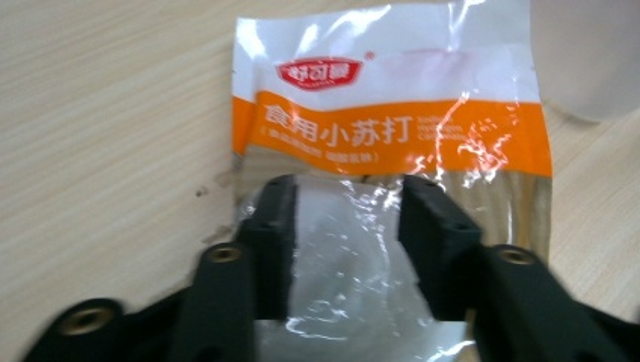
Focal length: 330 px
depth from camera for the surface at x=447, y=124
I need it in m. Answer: Approx. 0.164 metres
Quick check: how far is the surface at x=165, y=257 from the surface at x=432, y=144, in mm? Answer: Approx. 136 millimetres
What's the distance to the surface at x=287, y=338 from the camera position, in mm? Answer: Approx. 114 millimetres
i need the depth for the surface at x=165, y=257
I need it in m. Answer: Approx. 0.146 metres
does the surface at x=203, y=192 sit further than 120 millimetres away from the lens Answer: Yes
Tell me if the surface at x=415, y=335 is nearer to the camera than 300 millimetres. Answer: Yes
